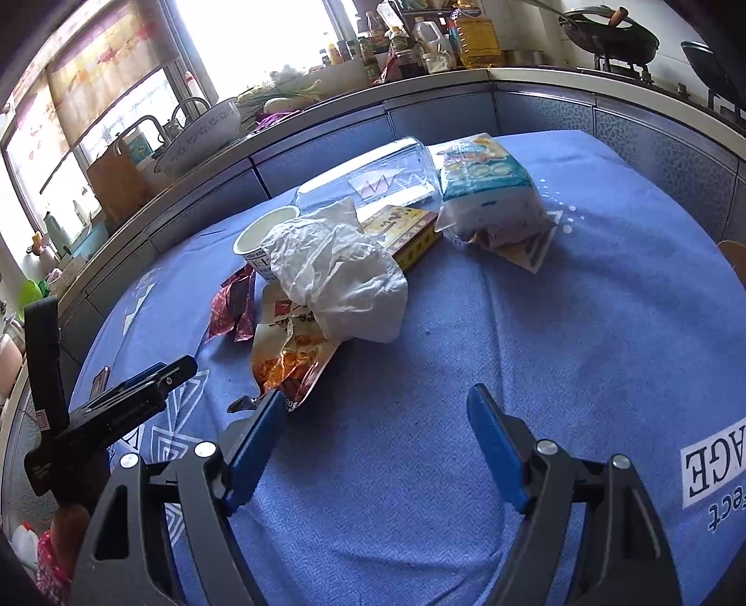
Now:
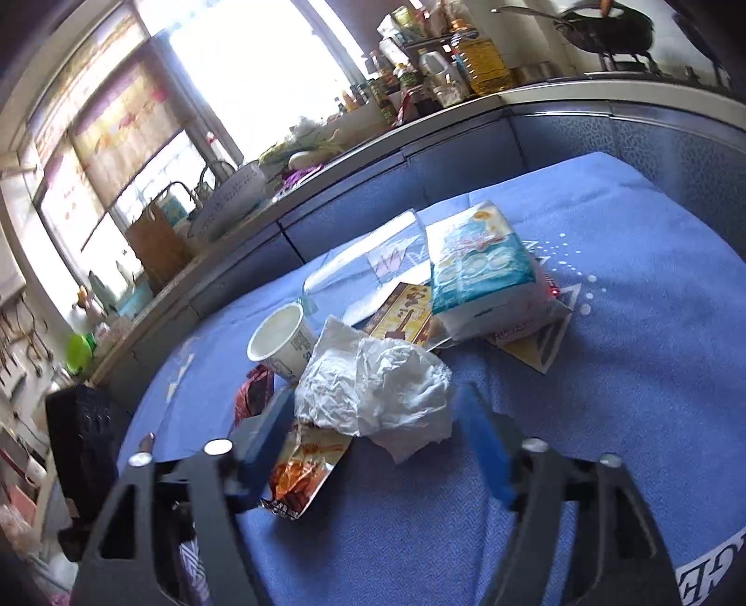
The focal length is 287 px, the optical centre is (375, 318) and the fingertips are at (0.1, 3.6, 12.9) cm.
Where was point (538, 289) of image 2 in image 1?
[533, 193]
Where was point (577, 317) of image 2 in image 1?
[560, 233]
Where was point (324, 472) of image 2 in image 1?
[323, 359]
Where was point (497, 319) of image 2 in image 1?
[498, 212]
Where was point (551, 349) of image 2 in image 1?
[539, 254]
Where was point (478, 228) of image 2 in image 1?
[479, 149]
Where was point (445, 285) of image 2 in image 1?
[453, 181]
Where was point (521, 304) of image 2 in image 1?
[519, 202]
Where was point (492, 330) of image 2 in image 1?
[489, 227]
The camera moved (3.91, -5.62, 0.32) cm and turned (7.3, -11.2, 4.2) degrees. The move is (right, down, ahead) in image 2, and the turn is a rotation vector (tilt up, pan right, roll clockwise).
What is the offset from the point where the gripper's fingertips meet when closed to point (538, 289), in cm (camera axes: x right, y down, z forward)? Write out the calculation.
In image 1: (533, 193)
Lens distortion: too large to triangulate
Depth ~ 14.7 cm
Right of the camera ~ 9.5 cm
Down from the camera ~ -1.7 cm
From the fingertips = (right, down, depth) - fingertips = (9.5, -1.7, 14.7) - (0.1, 3.6, 12.9) = (9.4, -5.3, 1.8) cm
Would closing now pinch that exact spot? no
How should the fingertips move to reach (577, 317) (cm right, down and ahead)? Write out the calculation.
In image 1: (560, 233)
Lens distortion: too large to triangulate
Depth ~ 15.9 cm
Right of the camera ~ 13.7 cm
Down from the camera ~ -0.1 cm
From the fingertips = (right, down, depth) - fingertips = (13.7, -0.1, 15.9) - (0.1, 3.6, 12.9) = (13.6, -3.7, 3.0) cm
Would closing now pinch that exact spot? no
